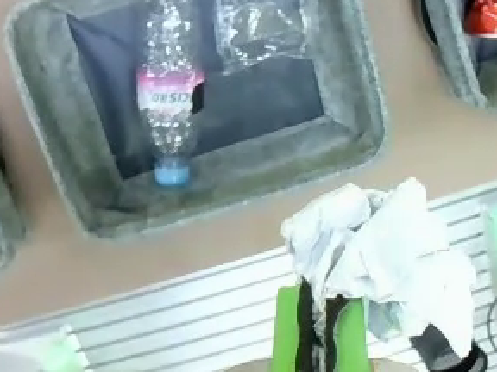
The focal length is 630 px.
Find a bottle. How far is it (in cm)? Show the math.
Position in the image: (168, 76)
Edges: (138, 93), (192, 93)
Apparent size = 192 − 138 = 54 px
Real size ≈ 4.6 cm
Depth = focal length × real size ÷ apparent size = 630 × 4.6 ÷ 54 = 53.7 cm
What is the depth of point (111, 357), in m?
0.807
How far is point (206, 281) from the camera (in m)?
0.794
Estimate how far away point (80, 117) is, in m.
0.560
